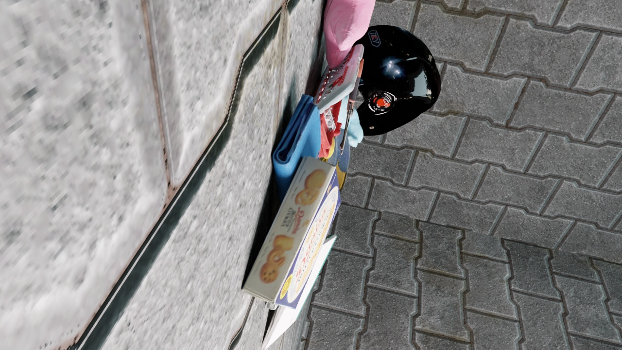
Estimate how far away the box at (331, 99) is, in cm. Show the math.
Opposite edges: (355, 45), (323, 158)
Real span ≈ 19.6 cm
Apparent span = sqrt((355 - 323)^2 + (158 - 45)^2) = 117 px
Focal length ≈ 450 px
Distance from the camera = focal length * real span / apparent span = 450 * 19.6 / 117 = 75.4 cm
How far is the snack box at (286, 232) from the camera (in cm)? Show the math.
Opposite edges: (331, 164), (267, 302)
Real span ≈ 20.5 cm
Apparent span = sqrt((331 - 267)^2 + (302 - 164)^2) = 152 px
Distance from the camera = focal length * real span / apparent span = 450 * 20.5 / 152 = 60.7 cm
